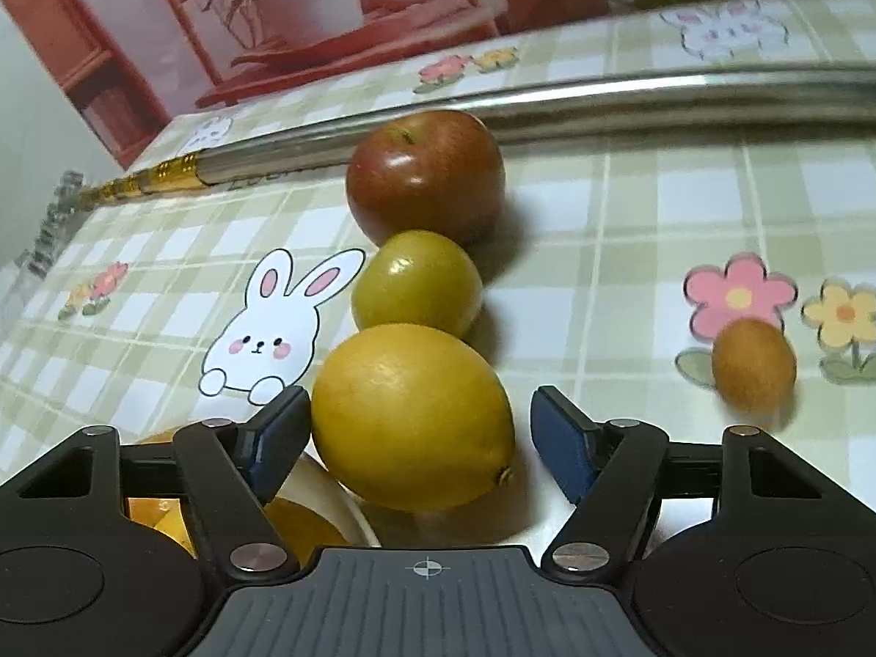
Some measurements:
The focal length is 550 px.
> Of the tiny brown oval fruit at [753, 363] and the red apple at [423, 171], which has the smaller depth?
The tiny brown oval fruit.
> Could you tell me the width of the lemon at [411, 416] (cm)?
My estimate is 4.8cm.
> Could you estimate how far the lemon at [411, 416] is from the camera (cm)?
Depth: 11.9cm.
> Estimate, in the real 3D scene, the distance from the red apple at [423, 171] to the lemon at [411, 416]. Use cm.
Roughly 11.4cm in a straight line.
